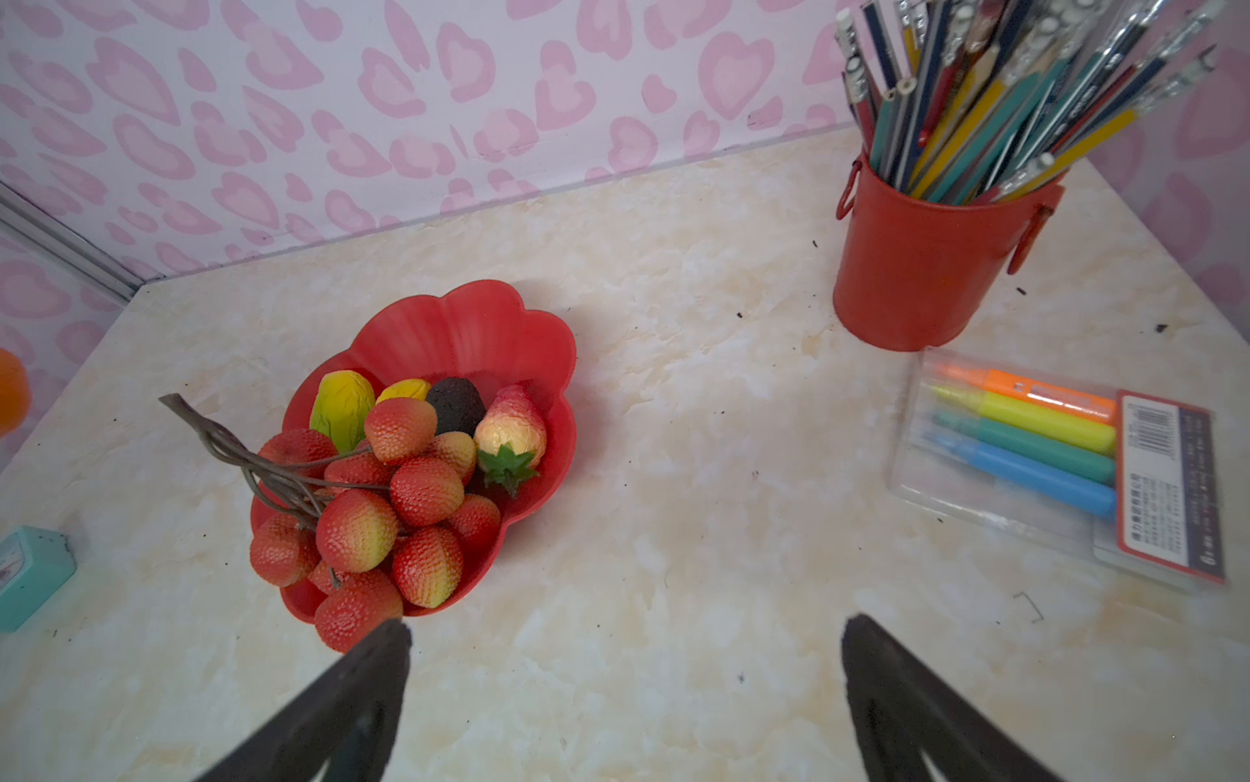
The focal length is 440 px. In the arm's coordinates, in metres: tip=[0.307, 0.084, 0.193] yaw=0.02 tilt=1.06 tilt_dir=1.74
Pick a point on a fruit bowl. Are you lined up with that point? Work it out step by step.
Fruit bowl: at (471, 335)
Spot straight below the gripper: (699, 675)
Gap right in the picture ≈ -0.171 m
Gap up in the picture ≈ 0.240 m
Picture right, in the arm's axes = (cos(yaw), sin(yaw)) = (cos(0.02), sin(0.02)) = (1.000, 0.020)
Picture up, in the arm's axes = (-sin(yaw), cos(yaw)) = (-0.020, 1.000)
Move = gap right × picture right + gap up × picture up = -0.171 × (1.000, 0.020) + 0.240 × (-0.020, 1.000) = (-0.176, 0.237) m
New position = tip + move = (0.307, 0.084) + (-0.176, 0.237) = (0.131, 0.321) m
Length of the move = √((-0.176)² + 0.237²) = 0.295 m
Lined up (within 0.02 m)? 0.295 ≥ 0.02, so no
